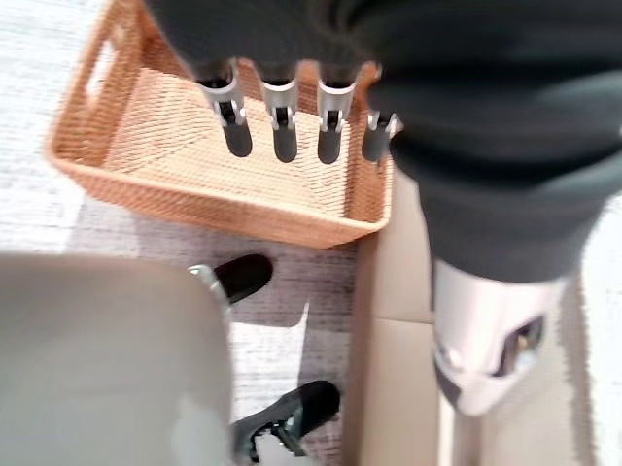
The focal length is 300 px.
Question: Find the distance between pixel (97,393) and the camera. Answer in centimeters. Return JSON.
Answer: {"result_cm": 12.8}

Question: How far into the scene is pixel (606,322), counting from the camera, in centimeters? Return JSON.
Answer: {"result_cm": 26.1}

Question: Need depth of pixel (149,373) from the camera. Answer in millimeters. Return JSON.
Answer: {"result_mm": 140}

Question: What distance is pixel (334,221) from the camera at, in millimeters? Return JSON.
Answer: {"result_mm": 415}

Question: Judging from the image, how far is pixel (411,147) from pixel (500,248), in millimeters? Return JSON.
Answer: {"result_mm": 33}

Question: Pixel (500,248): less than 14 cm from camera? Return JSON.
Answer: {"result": true}

